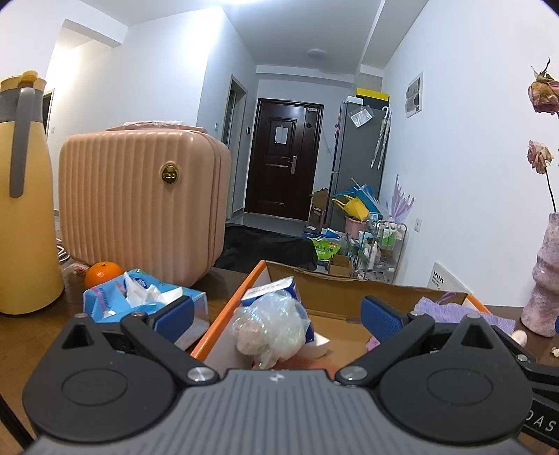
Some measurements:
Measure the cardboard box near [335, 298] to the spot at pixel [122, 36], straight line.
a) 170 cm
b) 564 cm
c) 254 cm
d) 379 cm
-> d) 379 cm
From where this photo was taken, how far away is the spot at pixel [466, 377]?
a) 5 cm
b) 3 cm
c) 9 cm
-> a) 5 cm
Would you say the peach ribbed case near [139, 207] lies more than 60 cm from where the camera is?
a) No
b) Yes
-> a) No
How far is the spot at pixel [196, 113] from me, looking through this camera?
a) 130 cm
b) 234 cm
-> b) 234 cm
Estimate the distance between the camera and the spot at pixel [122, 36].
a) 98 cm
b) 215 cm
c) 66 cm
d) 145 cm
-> b) 215 cm
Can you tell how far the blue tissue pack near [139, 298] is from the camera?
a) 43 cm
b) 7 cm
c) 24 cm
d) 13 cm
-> c) 24 cm
